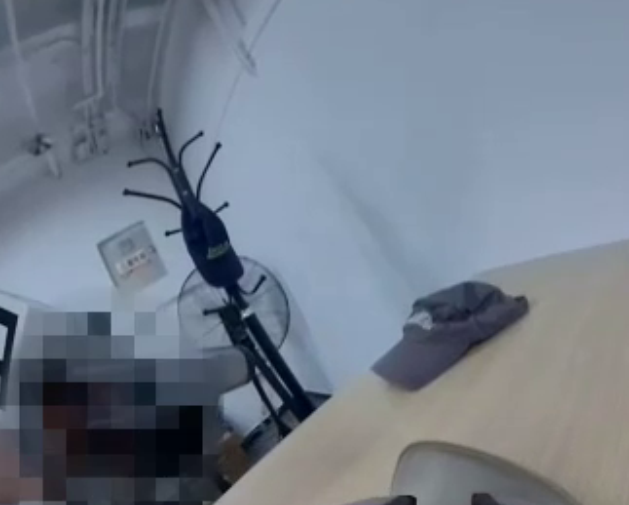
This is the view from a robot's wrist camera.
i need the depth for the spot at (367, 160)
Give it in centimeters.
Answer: 123.1
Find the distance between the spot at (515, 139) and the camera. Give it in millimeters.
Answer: 720
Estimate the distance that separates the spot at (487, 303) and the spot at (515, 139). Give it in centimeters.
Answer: 54.4
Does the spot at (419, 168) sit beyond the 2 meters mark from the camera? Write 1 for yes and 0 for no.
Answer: 0
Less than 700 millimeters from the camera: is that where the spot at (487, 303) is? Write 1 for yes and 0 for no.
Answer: 1
